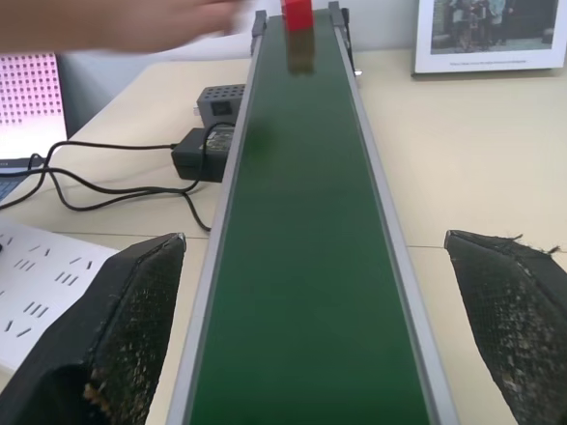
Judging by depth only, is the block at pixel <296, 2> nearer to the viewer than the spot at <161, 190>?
nope
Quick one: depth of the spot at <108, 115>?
21.2 inches
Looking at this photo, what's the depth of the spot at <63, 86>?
30.3 inches
